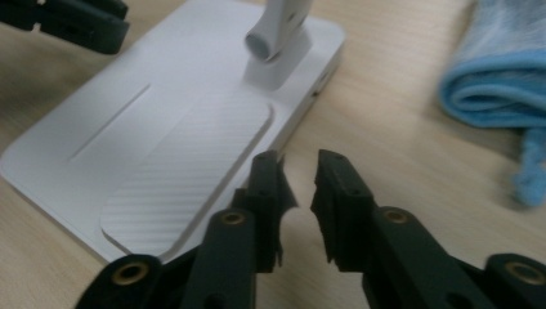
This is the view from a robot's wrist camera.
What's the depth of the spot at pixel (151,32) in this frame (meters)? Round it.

0.19 metres

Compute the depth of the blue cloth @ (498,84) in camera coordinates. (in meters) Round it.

0.12 metres

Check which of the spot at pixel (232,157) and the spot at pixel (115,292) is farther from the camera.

The spot at pixel (232,157)

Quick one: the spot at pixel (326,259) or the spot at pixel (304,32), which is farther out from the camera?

The spot at pixel (304,32)

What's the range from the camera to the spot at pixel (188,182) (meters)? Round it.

0.12 metres

